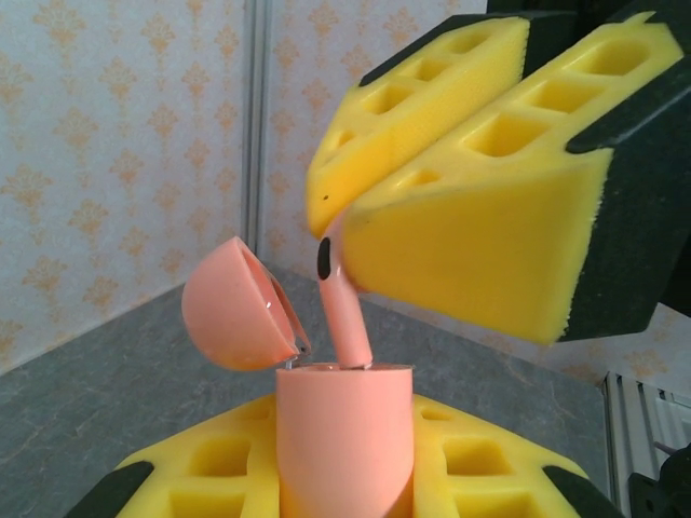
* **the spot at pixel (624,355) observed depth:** 66.7 cm
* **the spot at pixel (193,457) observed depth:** 6.3 cm
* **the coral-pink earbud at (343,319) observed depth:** 6.9 cm
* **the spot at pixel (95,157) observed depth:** 58.8 cm
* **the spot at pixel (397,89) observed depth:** 9.1 cm
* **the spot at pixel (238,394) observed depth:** 55.2 cm
